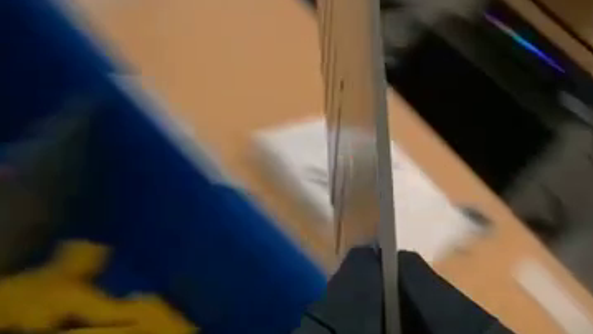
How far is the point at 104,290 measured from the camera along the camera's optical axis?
20.91 inches

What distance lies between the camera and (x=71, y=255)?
20.47 inches

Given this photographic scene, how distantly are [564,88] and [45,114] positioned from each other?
186.1 centimetres

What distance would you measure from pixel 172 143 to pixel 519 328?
623 millimetres

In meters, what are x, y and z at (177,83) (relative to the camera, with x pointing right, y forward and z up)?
(-0.180, 0.833, 0.127)

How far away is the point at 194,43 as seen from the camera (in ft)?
2.991

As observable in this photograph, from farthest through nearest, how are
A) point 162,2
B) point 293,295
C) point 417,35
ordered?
1. point 417,35
2. point 162,2
3. point 293,295

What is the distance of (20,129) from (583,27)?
187.8 cm

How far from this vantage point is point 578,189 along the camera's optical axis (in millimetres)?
2338

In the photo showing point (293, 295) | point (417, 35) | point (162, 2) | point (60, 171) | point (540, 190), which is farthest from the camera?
point (540, 190)

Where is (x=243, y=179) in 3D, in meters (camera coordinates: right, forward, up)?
(-0.072, 0.755, -0.018)

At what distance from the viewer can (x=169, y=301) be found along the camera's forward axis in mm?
527

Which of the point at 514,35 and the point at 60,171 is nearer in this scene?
the point at 60,171

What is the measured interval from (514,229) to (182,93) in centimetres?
62.1

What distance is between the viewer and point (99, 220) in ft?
1.821

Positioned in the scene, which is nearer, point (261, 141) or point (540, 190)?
point (261, 141)

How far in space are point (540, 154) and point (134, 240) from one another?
1.447 metres

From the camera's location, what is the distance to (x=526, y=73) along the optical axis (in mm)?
1842

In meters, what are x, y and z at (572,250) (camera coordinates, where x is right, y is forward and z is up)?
(1.207, 2.250, -0.365)

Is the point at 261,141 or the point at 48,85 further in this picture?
the point at 261,141

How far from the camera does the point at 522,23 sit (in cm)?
201.9

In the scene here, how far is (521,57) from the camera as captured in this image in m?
1.935

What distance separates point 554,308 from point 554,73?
1.387 m
